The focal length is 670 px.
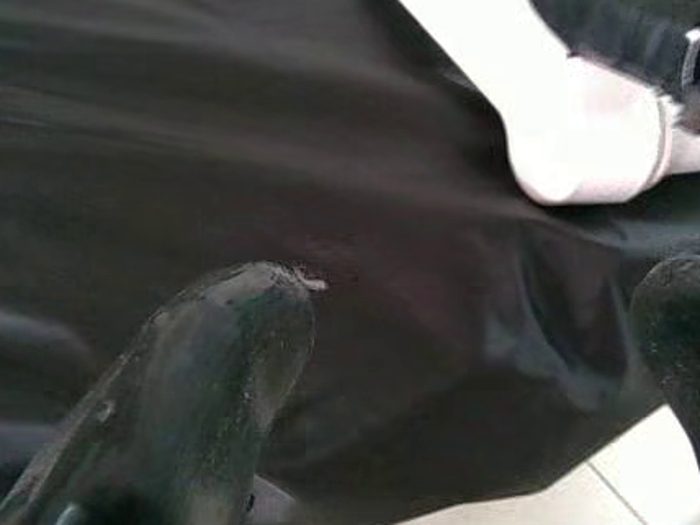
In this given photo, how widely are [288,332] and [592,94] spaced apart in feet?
0.635

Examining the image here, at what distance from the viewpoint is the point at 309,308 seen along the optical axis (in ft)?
0.338

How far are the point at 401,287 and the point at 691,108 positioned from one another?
0.401 feet

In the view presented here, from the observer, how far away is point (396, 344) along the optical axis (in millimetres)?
248

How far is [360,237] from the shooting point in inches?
10.69

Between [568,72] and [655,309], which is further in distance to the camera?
[568,72]

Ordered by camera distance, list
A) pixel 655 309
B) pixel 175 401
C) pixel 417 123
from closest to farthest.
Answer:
pixel 175 401, pixel 655 309, pixel 417 123

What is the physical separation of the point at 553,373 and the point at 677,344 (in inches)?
6.91

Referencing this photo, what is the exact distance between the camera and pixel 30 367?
222 mm

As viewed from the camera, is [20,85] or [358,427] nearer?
[358,427]

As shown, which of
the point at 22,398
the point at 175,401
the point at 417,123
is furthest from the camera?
the point at 417,123

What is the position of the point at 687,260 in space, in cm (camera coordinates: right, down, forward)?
(4.8, 0.0, 9.1)

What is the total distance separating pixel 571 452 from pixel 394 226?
0.384 feet

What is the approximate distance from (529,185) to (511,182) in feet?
0.040

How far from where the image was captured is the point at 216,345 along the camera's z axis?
0.073m

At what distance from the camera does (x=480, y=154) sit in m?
0.304

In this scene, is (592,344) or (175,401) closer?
(175,401)

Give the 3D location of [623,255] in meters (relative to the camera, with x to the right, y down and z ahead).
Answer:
(0.106, -0.003, 0.249)

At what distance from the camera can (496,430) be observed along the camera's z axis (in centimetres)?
25.3

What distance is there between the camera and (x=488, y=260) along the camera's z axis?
0.259 m

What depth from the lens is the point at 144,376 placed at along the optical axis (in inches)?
2.65

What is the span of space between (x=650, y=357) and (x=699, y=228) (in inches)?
7.85

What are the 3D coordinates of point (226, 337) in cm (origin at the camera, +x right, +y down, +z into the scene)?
(-1.3, 0.8, 7.5)
